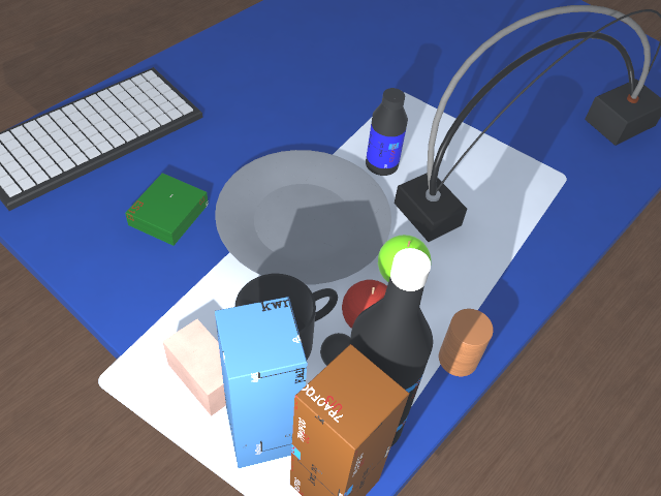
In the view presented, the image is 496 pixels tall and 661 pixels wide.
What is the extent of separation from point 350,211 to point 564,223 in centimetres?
30.9

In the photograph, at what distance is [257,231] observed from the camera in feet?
3.067

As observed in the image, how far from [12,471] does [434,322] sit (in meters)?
1.013

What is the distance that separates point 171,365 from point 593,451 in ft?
3.625

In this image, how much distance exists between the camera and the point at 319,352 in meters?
0.834

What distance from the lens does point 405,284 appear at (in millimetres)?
546

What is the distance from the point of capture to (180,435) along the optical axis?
0.763 metres

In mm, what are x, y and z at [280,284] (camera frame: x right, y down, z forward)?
(-58, 43, 816)

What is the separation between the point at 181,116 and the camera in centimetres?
104.5

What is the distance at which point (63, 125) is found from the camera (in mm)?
1013

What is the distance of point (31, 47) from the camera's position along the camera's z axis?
223.1cm

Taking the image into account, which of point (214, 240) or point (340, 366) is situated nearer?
point (340, 366)

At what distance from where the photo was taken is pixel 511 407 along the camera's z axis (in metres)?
1.581

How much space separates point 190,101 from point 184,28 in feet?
4.599

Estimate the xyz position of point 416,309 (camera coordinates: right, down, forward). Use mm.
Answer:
(72, 52, 582)

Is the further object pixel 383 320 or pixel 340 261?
pixel 340 261

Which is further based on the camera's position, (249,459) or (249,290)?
(249,290)

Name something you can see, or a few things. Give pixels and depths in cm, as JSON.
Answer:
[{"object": "cylinder", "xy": [465, 342], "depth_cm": 76.9}, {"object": "box", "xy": [167, 209], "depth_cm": 91.9}, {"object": "plate", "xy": [303, 216], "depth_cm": 95.6}]
